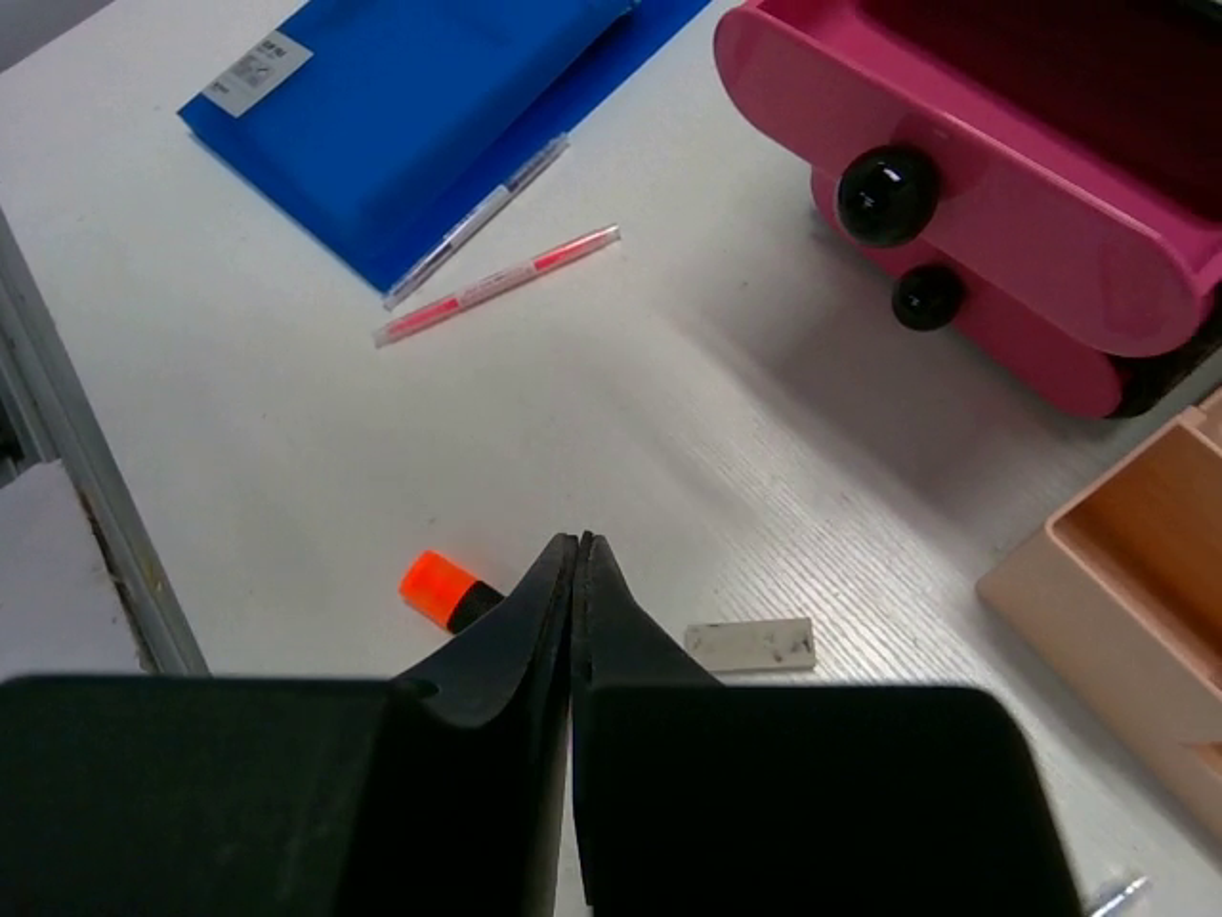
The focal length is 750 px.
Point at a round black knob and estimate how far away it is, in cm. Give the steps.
Location: (888, 186)
Opposite edges: (837, 195), (936, 195)
Span in the image = 936 − 837 = 99 px
True span ≈ 2.9 cm
Distance = focal length × true span / span in the image = 750 × 2.9 / 99 = 22.0 cm
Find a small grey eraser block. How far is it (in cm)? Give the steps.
Location: (745, 644)
Opposite edges: (748, 620), (750, 670)
Span in the image = √((750 − 748)² + (670 − 620)²) = 50 px
True span ≈ 2.1 cm
Distance = focal length × true span / span in the image = 750 × 2.1 / 50 = 31.5 cm
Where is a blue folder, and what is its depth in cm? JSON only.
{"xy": [422, 100], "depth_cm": 48.1}
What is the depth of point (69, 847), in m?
0.03
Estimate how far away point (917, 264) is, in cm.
34.5
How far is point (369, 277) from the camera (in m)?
0.45
